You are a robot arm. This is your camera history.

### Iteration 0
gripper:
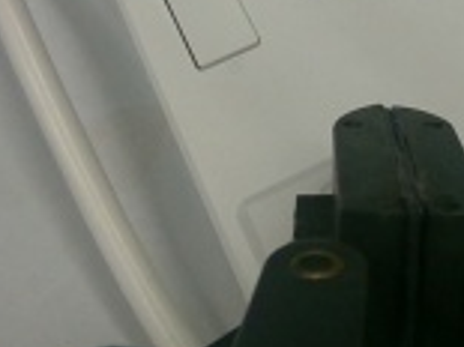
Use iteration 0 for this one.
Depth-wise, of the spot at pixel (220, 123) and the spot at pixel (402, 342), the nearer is the spot at pixel (402, 342).

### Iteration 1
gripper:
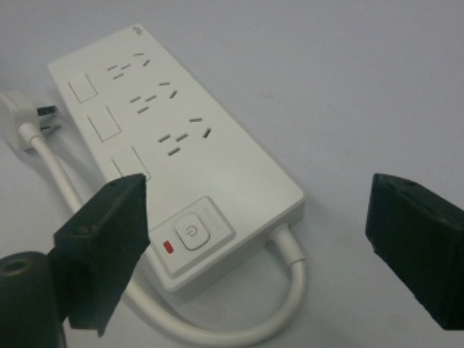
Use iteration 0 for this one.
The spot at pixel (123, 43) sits 16.4 cm from the camera.
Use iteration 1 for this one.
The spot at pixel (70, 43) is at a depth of 30.2 cm.
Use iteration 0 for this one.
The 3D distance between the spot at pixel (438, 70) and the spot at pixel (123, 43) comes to 8.0 cm.
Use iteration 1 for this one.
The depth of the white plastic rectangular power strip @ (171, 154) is 18.6 cm.
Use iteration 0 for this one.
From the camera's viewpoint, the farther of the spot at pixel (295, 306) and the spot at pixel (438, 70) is the spot at pixel (438, 70).
